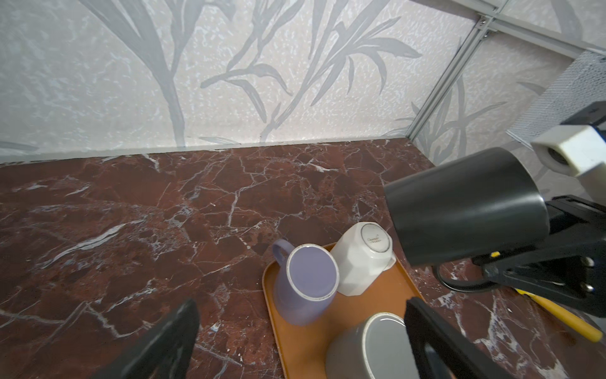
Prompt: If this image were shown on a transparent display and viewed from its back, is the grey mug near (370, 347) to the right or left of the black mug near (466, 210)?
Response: Right

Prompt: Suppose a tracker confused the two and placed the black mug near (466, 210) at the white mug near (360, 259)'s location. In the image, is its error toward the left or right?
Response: Left

